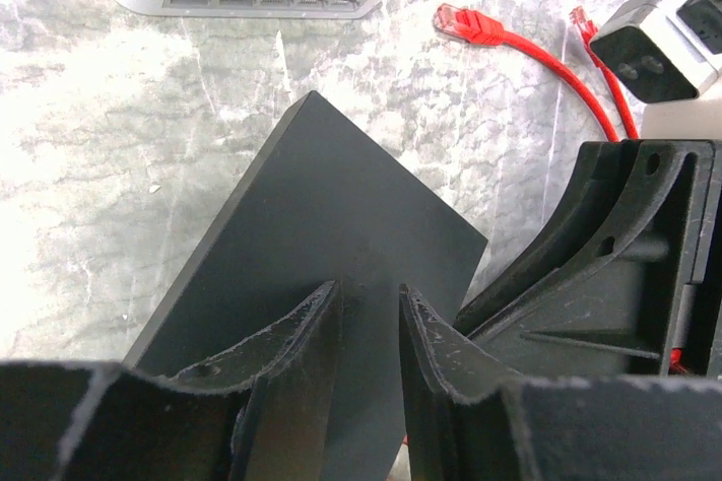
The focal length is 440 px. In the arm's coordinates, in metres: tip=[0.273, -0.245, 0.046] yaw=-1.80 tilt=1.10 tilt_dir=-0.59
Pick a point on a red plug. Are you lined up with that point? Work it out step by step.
Red plug: at (462, 23)
Where the gripper would land, going straight down: (355, 291)
Offset right in the image ~ 0.069 m
Offset up in the image ~ 0.134 m
Image right, in the arm's axes = (cos(yaw), sin(yaw)) = (cos(-1.80), sin(-1.80)) = (-0.227, -0.974)
Image up, in the arm's axes = (-sin(yaw), cos(yaw)) = (0.974, -0.227)
Move = offset right * image right + offset up * image up = 0.069 * (-0.227, -0.974) + 0.134 * (0.974, -0.227) = (0.115, -0.098) m
New position = tip + move = (0.273, -0.245) + (0.115, -0.098) = (0.388, -0.343) m
Distance to move = sqrt(0.115**2 + (-0.098)**2) = 0.151 m
Lined up (within 0.02 m)? 0.151 >= 0.02, so no
